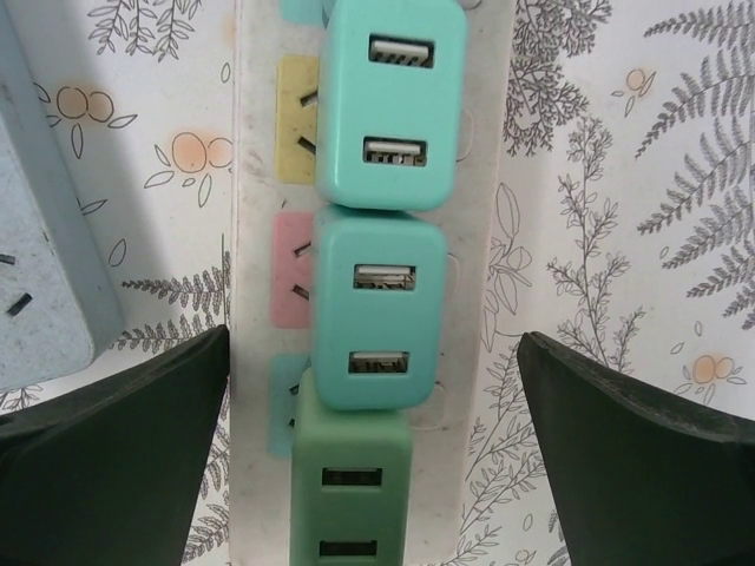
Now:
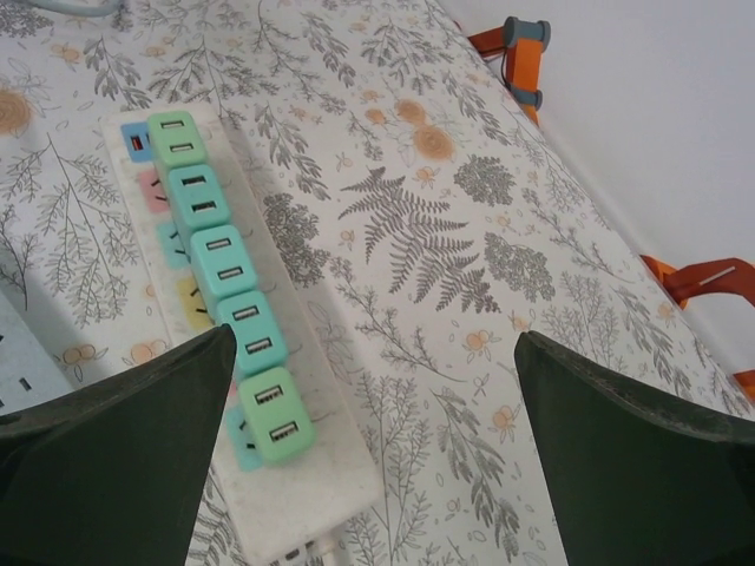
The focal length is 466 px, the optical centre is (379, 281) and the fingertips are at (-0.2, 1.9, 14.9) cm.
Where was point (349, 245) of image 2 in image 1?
[629, 104]
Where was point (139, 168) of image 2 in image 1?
out of view
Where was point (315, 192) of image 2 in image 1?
out of view
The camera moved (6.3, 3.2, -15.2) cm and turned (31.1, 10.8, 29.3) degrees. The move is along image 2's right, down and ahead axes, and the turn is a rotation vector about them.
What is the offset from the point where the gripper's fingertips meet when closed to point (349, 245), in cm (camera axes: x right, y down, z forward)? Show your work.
Match in image 1: (629, 104)
Lens distortion: small
Corrected for the turn = (629, 104) rotated by (-31.1, -10.8, -29.3) degrees = (470, 295)
Shift in x = 470 - 349 = 121 px
Pixels from centre = 470 - 379 = 91 px
Depth = (focal length * move right - pixels from centre * move ahead) / shift = (466 * 6.3 - 91 * (-15.2)) / 121 = (2935.8 - (-1383.2)) / 121 = 4319 / 121 = 35.7 cm
Right of the camera = (x - centre x) * depth / focal length = (349 - 379) * 35.7 / 466 = -2.3 cm
Down from the camera = (y - centre y) * depth / focal length = (245 - 281) * 35.7 / 466 = -2.8 cm
From the fingertips = (right, down, depth) - fingertips = (-2.3, -2.8, 35.7) - (-0.2, 1.9, 14.9) = (-2.1, -4.7, 20.8) cm
Would closing now pinch that exact spot? no
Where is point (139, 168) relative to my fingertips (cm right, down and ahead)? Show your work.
Match in image 1: out of view, so can't triangulate
Depth by eye: about 30.3 cm
Right of the camera: about -15.8 cm
Down from the camera: about -7.4 cm
From the fingertips = (right, down, depth) - fingertips = (-15.8, -7.4, 30.3) - (-0.2, 1.9, 14.9) = (-15.6, -9.3, 15.4) cm
Would closing now pinch that exact spot? no
